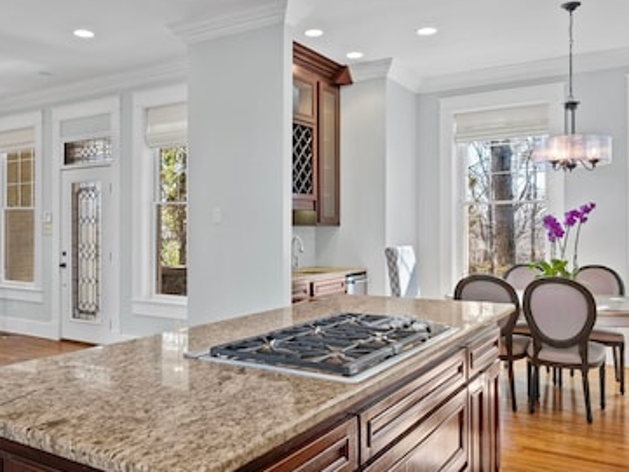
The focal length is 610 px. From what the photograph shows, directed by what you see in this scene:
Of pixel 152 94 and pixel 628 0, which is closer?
pixel 628 0

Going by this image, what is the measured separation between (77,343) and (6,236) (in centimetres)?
186

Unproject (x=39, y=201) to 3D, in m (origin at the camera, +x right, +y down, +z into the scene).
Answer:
(-3.14, -0.40, 6.84)

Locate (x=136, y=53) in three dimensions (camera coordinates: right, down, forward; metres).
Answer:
(-1.58, -1.63, 5.33)

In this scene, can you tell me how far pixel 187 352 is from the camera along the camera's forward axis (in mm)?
1868

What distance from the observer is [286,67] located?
4.24 metres

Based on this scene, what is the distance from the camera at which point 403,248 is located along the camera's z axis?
19.0ft

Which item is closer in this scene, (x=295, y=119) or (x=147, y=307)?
(x=295, y=119)

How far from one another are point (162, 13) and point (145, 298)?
2898 millimetres

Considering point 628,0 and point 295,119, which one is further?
point 295,119

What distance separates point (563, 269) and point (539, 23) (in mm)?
1836

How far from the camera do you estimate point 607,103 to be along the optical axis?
18.0 ft

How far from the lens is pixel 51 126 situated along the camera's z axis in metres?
6.72

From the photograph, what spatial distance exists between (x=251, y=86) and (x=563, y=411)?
3093 millimetres

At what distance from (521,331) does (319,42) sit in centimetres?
272

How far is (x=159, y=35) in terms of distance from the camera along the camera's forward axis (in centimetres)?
484

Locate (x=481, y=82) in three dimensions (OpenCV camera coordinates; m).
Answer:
(1.63, -1.50, 6.02)

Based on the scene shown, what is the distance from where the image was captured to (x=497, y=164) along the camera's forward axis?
6.08 meters

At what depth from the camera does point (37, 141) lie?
6812 millimetres

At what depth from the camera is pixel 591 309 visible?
3.84 metres

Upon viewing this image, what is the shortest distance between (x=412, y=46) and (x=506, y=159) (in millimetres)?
1623

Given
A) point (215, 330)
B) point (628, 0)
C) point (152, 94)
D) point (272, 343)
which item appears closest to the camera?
point (272, 343)

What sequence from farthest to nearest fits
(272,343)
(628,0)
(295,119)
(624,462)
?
(295,119)
(628,0)
(624,462)
(272,343)
